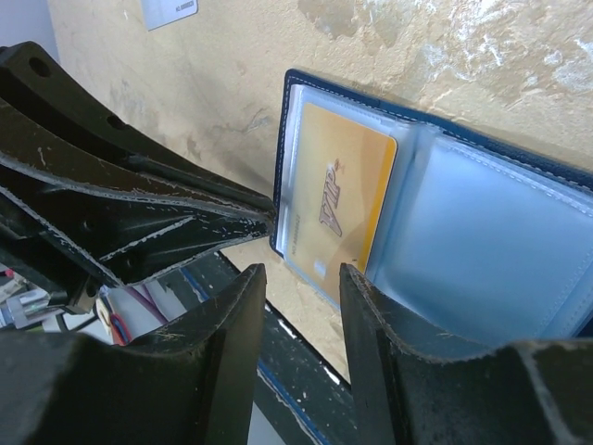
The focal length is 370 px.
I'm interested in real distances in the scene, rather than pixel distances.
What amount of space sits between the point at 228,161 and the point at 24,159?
128 millimetres

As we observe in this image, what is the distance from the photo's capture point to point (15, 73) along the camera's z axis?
5.09 inches

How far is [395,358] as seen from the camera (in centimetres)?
6.0

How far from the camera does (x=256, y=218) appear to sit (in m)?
0.168

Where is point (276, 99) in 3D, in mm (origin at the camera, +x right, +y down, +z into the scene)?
(-14, -66, 186)

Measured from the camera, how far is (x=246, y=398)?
4.04 inches

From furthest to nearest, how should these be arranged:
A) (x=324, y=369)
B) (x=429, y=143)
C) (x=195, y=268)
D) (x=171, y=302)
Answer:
(x=171, y=302), (x=195, y=268), (x=324, y=369), (x=429, y=143)

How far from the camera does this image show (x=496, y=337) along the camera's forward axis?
0.118m

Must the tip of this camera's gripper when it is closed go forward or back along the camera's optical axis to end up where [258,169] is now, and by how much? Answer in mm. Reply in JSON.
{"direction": "forward", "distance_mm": 67}

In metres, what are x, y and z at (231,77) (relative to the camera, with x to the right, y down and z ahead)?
(-0.042, -0.088, 0.211)

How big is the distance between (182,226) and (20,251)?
0.064 meters

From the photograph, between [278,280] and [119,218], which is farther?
[278,280]

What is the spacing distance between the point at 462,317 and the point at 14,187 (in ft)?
0.541

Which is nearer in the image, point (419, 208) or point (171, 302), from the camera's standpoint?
point (419, 208)

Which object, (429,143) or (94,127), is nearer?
(429,143)

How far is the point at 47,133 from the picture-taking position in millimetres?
132

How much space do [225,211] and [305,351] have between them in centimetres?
11.7

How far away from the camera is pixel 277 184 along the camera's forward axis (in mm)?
193

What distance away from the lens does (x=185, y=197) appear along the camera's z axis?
0.506 ft

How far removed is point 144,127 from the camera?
33.9cm

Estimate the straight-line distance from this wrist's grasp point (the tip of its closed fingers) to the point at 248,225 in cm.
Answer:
3.8

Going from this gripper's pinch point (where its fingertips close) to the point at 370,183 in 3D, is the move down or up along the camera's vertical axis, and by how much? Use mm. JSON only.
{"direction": "up", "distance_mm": 35}

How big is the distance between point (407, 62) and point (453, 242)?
65 millimetres

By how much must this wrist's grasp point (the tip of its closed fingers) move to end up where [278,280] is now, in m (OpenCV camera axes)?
(-0.015, 0.016, 0.088)

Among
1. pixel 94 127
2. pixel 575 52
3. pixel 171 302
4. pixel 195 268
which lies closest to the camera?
pixel 575 52

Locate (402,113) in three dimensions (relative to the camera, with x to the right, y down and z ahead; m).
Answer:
(0.036, -0.042, 0.132)

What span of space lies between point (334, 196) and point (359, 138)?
2.9 cm
